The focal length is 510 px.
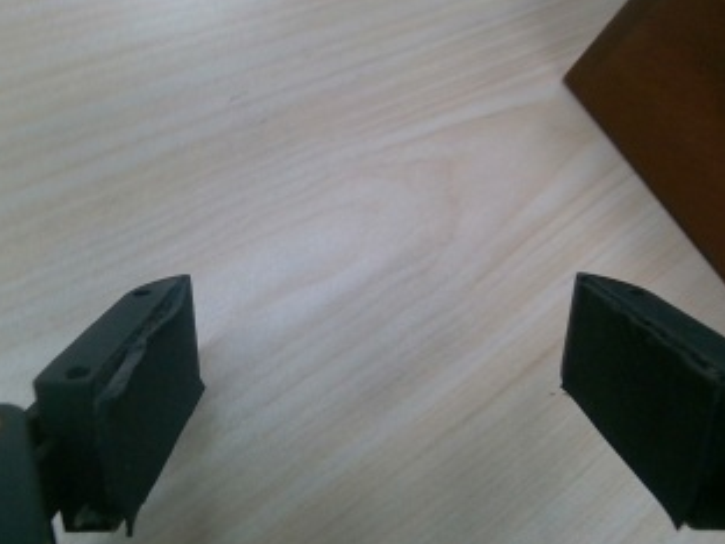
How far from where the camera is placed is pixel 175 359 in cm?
8.2

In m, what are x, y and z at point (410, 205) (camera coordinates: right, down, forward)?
(0.014, -0.020, 0.152)

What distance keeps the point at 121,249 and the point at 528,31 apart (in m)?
0.16

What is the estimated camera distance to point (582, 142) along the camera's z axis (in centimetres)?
17.7

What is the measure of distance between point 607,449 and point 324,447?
77mm

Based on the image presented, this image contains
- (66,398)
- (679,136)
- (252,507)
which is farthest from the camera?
(679,136)

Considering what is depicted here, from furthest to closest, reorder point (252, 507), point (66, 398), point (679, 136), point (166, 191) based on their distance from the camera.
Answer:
point (679, 136), point (166, 191), point (252, 507), point (66, 398)

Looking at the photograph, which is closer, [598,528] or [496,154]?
[598,528]

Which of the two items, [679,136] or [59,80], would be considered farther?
[679,136]

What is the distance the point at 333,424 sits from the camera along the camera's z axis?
124 mm

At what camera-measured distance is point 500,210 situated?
0.16 metres

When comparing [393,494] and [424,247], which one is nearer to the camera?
[393,494]

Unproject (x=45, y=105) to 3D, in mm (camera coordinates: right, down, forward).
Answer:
(-89, -46, 135)

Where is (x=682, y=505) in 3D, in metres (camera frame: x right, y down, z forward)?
(0.043, 0.032, 0.071)

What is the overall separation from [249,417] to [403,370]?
0.04 m

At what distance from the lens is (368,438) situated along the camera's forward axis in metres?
0.12

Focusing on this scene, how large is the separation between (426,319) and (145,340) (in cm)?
8.3

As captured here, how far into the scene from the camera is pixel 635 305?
84 mm

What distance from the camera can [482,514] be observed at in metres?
0.12

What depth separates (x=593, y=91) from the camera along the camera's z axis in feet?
0.58

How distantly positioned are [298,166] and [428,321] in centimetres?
5.9

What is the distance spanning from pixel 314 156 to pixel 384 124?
0.03 m

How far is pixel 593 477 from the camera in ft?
0.44
